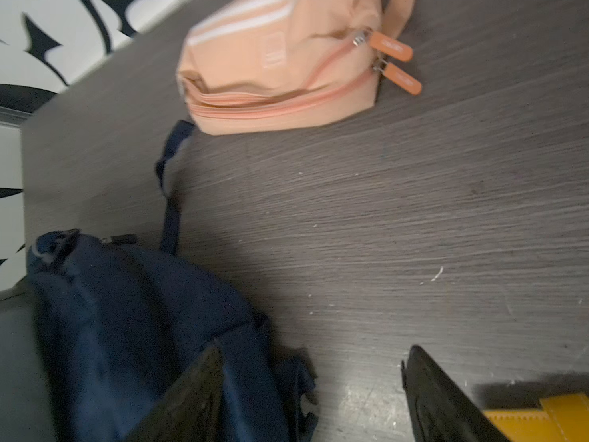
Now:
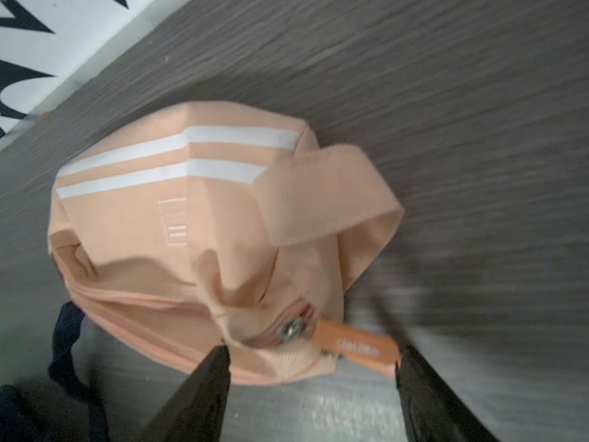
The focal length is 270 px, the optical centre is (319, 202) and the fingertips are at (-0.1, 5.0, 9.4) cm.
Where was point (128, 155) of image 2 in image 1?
[246, 6]
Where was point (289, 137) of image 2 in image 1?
out of view
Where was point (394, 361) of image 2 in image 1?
[409, 54]
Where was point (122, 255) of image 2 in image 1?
[229, 82]
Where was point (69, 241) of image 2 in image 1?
[191, 77]
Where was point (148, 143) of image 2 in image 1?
out of view
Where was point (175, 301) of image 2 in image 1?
[267, 96]
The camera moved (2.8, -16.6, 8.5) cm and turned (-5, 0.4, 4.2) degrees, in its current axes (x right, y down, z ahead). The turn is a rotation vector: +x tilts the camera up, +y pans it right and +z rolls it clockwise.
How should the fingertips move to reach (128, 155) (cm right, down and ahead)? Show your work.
In image 1: (246, 6)
Lens distortion: small, but non-square pixels can throw off triangulation
Depth by eye ≈ 14.4 cm
Right of the camera = (x - centre x) × depth / focal length = (128 - 319) × 14.4 / 270 = -10.2 cm
Down from the camera = (y - centre y) × depth / focal length = (155 - 202) × 14.4 / 270 = -2.5 cm
From the fingertips = (right, down, depth) - fingertips = (-10.2, -2.5, 14.4) - (-0.1, 5.0, 9.4) = (-10.1, -7.5, 5.0) cm
Between the fingers? no
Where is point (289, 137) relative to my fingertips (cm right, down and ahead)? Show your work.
In image 1: out of view, so can't triangulate
Depth by eye ≈ 10.3 cm
Right of the camera = (x - centre x) × depth / focal length = (289 - 319) × 10.3 / 270 = -1.1 cm
Down from the camera = (y - centre y) × depth / focal length = (137 - 202) × 10.3 / 270 = -2.5 cm
From the fingertips = (right, down, depth) - fingertips = (-1.1, -2.5, 10.3) - (-0.1, 5.0, 9.4) = (-1.0, -7.5, 0.9) cm
Between the fingers? no
